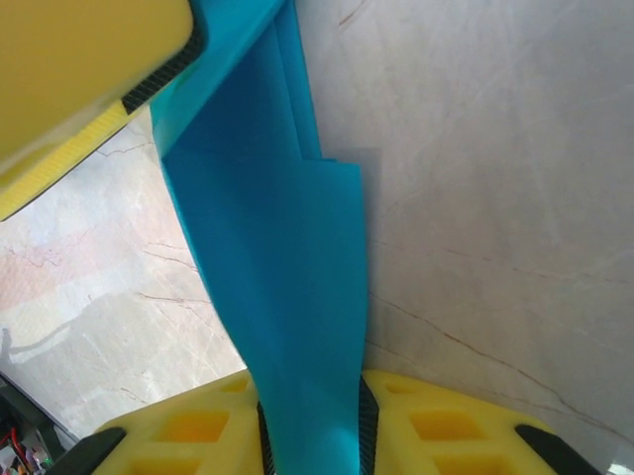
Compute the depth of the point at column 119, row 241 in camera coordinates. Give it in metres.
0.134 m.
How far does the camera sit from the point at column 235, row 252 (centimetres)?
7.4 cm.
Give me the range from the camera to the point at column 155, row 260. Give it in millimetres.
124 mm.
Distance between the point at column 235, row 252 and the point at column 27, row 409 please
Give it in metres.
0.359 m.
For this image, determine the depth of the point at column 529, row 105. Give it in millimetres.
52 mm.
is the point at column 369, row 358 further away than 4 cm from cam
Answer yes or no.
Yes.
